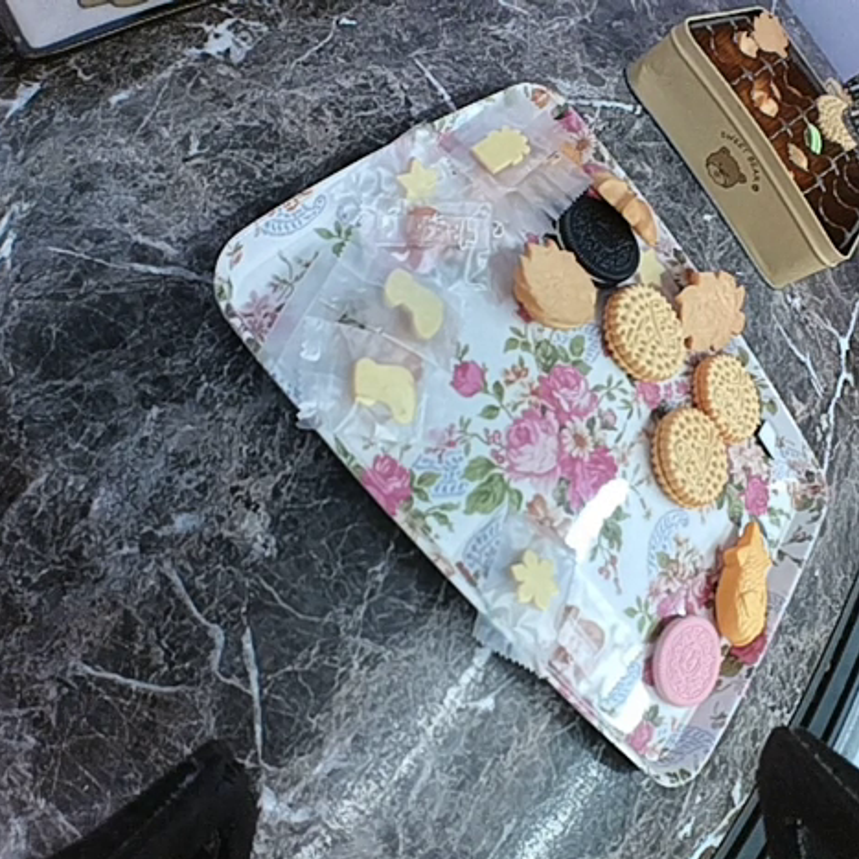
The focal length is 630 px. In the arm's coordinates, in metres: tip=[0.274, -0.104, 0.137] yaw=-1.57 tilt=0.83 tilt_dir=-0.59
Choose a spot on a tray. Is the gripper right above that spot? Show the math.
Tray: pixel (492, 493)
Spot straight below the gripper: (312, 684)
Gap right in the image ≈ 0.067 m
Gap up in the image ≈ 0.071 m
Image right, in the arm's axes = (cos(yaw), sin(yaw)) = (cos(-1.57), sin(-1.57)) = (0.001, -1.000)
Image up, in the arm's axes = (-sin(yaw), cos(yaw)) = (1.000, 0.001)
Move = gap right · image right + gap up · image up = 0.067 · (0.001, -1.000) + 0.071 · (1.000, 0.001) = (0.071, -0.067) m
New position = tip + move = (0.274, -0.104) + (0.071, -0.067) = (0.345, -0.171) m
Length of the move = √(0.071² + (-0.067)²) = 0.098 m
Lined up (within 0.02 m)? 0.098 ≥ 0.02, so no
